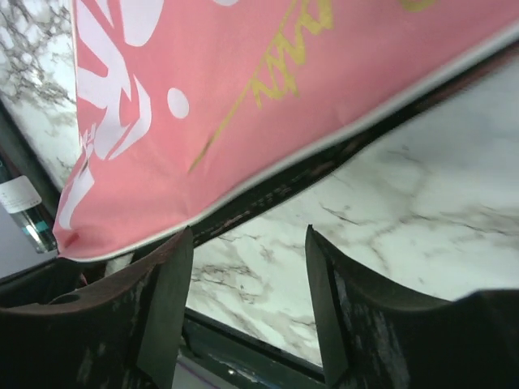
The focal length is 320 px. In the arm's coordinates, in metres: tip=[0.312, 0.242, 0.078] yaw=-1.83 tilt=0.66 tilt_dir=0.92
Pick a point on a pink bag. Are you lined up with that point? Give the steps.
Pink bag: at (206, 96)
Where the gripper would land if lowered straight down: (317, 173)
Gap right in the picture ≈ -0.059 m
Gap up in the picture ≈ 0.044 m
Picture right, in the arm's axes = (cos(yaw), sin(yaw)) = (cos(-1.83), sin(-1.83)) = (-0.256, -0.967)
Picture up, in the arm's axes = (-sin(yaw), cos(yaw)) = (0.967, -0.256)
Move = gap right × picture right + gap up × picture up = -0.059 × (-0.256, -0.967) + 0.044 × (0.967, -0.256) = (0.058, 0.046) m
New position = tip + move = (0.312, 0.242) + (0.058, 0.046) = (0.370, 0.288) m
Length of the move = √(0.058² + 0.046²) = 0.074 m
Lined up (within 0.02 m)? 0.074 ≥ 0.02, so no
